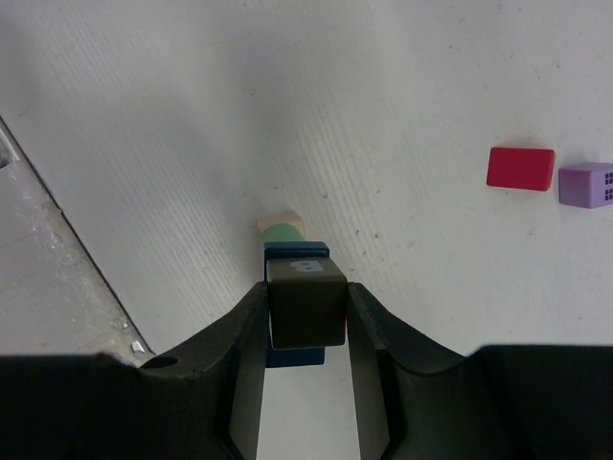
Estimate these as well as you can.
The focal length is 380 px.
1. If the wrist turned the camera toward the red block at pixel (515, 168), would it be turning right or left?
Right
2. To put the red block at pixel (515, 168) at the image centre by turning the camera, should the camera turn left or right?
Right
